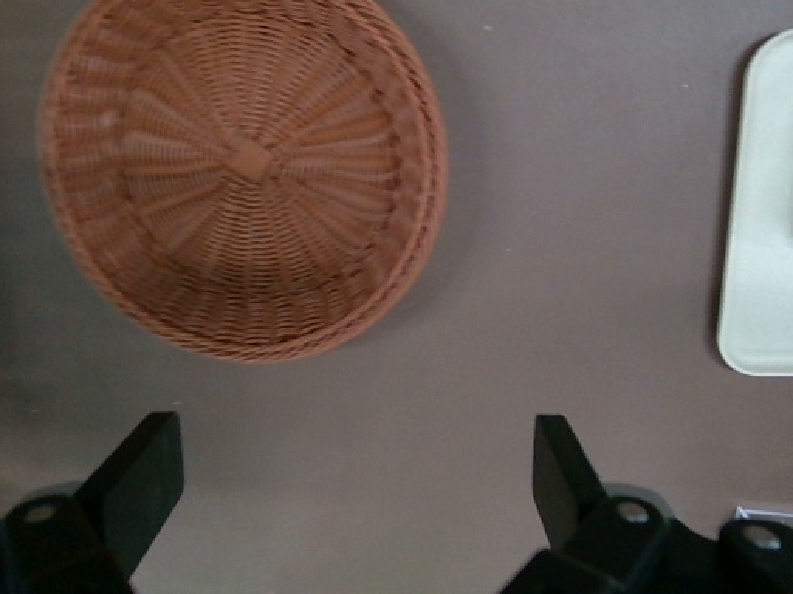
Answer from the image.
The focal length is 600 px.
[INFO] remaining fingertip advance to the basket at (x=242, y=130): 12in
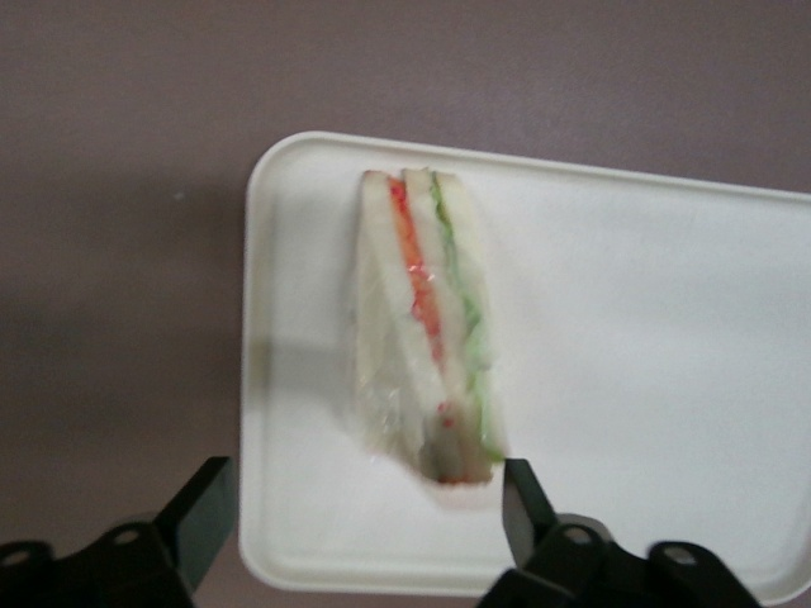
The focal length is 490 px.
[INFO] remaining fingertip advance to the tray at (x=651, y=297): 5in
